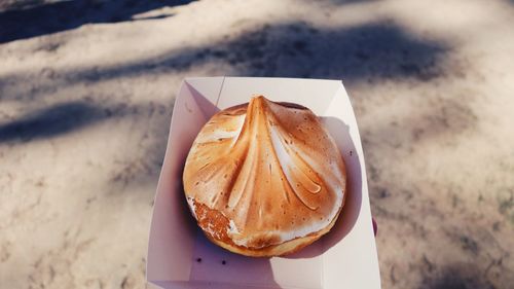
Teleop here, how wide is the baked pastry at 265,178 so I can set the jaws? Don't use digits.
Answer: Nine centimetres
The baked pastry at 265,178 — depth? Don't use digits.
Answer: Thirty-three centimetres
